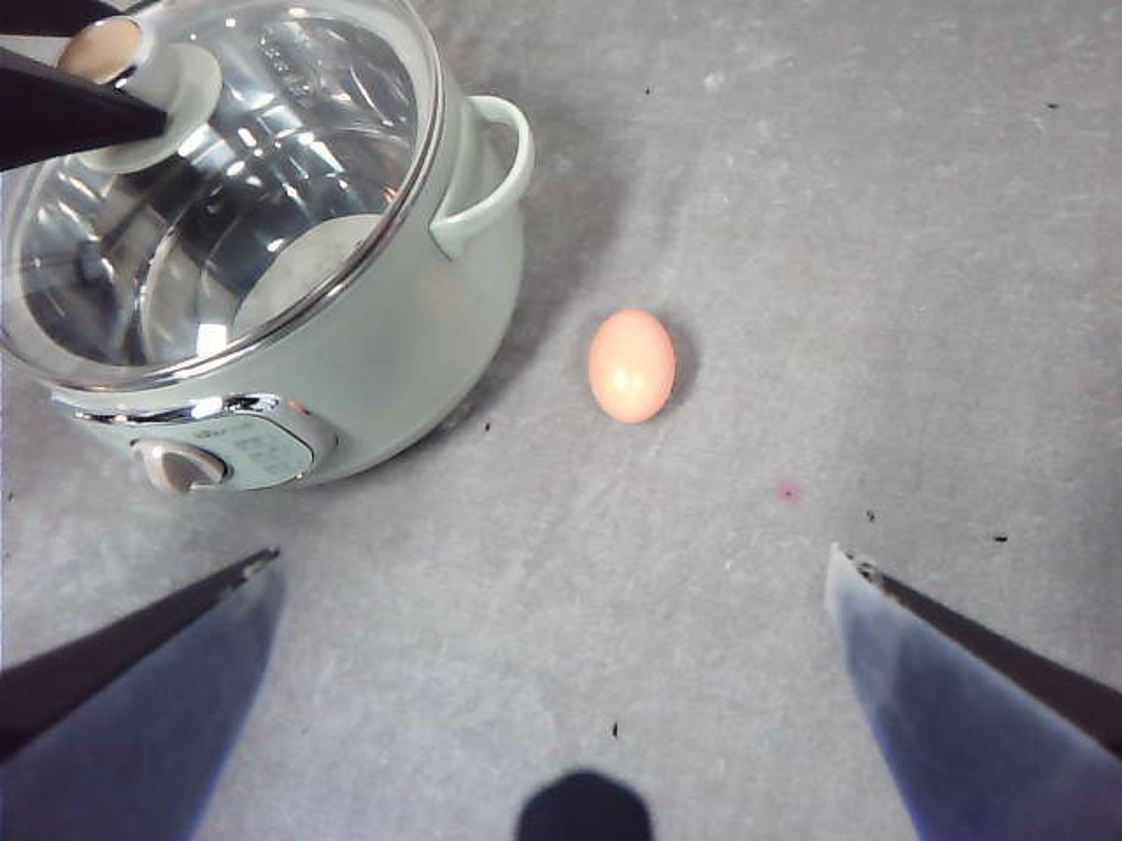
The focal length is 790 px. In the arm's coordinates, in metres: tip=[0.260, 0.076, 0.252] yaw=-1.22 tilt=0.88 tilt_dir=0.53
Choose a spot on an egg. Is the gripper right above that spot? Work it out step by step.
Egg: pixel (633, 367)
Going straight down, the gripper lands at: (686, 736)
Offset right in the picture ≈ -0.012 m
Offset up in the picture ≈ 0.158 m
Picture right, in the arm's axes = (cos(yaw), sin(yaw)) = (cos(-1.22), sin(-1.22)) = (0.344, -0.939)
Picture up, in the arm's axes = (-sin(yaw), cos(yaw)) = (0.939, 0.344)
Move = offset right * picture right + offset up * picture up = -0.012 * (0.344, -0.939) + 0.158 * (0.939, 0.344) = (0.144, 0.066) m
Target = tip + move = (0.260, 0.076) + (0.144, 0.066) = (0.404, 0.142) m
Distance to move = sqrt(0.144^2 + 0.066^2) = 0.158 m
Lined up (within 0.02 m)? 0.158 >= 0.02, so no
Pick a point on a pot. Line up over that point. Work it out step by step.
Pot: pixel (370, 332)
Going straight down, the gripper lands at: (686, 736)
Offset right in the picture ≈ -0.111 m
Offset up in the picture ≈ 0.144 m
Picture right, in the arm's axes = (cos(yaw), sin(yaw)) = (cos(-1.22), sin(-1.22)) = (0.344, -0.939)
Picture up, in the arm's axes = (-sin(yaw), cos(yaw)) = (0.939, 0.344)
Move = offset right * picture right + offset up * picture up = -0.111 * (0.344, -0.939) + 0.144 * (0.939, 0.344) = (0.097, 0.154) m
Target = tip + move = (0.260, 0.076) + (0.097, 0.154) = (0.357, 0.230) m
Distance to move = sqrt(0.097^2 + 0.154^2) = 0.182 m
Already lined up (within 0.02 m)? 0.182 >= 0.02, so no
